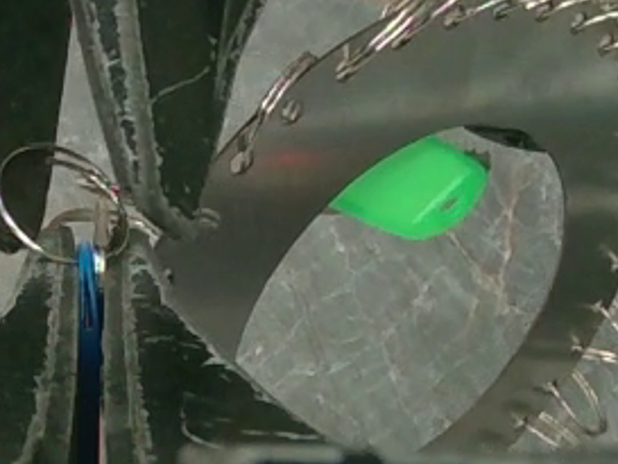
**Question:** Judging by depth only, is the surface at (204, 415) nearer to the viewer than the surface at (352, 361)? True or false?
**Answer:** True.

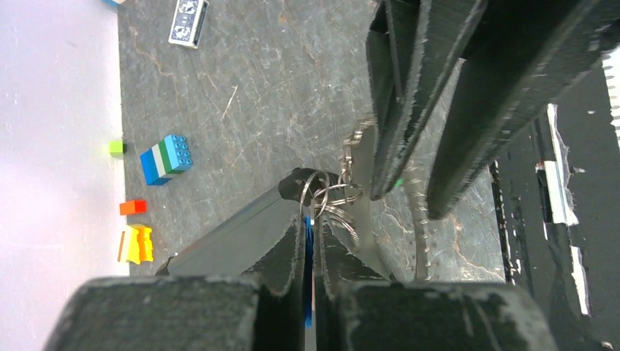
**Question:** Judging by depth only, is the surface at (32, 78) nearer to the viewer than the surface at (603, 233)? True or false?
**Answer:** False.

